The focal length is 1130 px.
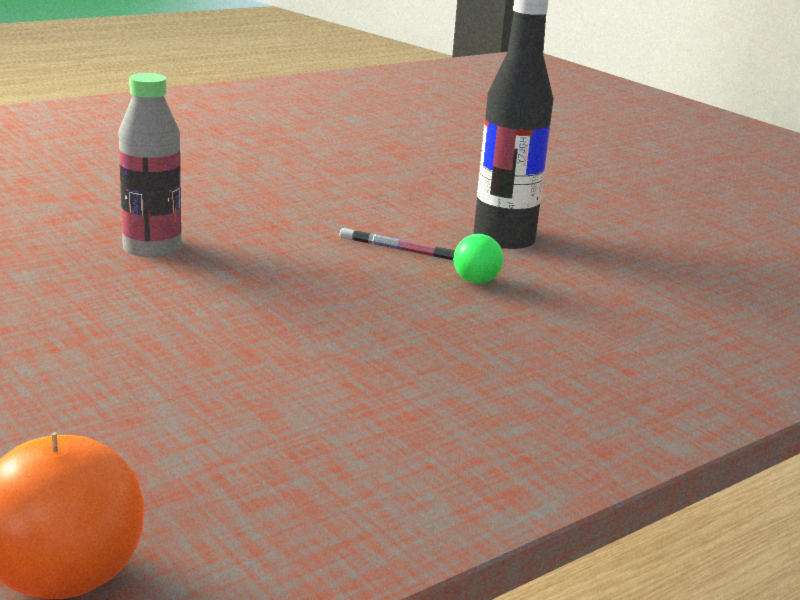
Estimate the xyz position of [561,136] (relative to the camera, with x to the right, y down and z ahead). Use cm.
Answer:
(20.2, -20.5, 141.1)

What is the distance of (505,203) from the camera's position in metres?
1.036

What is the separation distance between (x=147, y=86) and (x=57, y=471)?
46.2cm

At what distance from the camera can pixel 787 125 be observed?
3.977m

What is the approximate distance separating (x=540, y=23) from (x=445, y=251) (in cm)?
21.7

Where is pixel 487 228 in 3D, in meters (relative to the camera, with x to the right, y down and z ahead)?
(0.082, -0.067, 1.053)

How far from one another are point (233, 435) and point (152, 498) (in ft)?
0.272

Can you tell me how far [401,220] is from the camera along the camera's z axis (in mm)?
1103

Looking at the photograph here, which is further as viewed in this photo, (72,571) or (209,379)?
(209,379)

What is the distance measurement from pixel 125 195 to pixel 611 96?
0.872 m

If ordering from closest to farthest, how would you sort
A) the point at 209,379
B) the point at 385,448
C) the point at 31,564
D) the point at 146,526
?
the point at 31,564 → the point at 146,526 → the point at 385,448 → the point at 209,379

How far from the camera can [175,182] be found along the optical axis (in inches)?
38.00

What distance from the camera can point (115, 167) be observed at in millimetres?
1188

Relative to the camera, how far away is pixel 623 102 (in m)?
1.589

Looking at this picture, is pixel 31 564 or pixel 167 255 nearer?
pixel 31 564

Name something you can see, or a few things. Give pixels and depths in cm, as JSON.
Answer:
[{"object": "ball", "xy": [478, 258], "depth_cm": 94.8}]

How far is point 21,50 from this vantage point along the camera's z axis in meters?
4.549

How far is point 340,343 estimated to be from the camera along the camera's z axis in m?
0.855
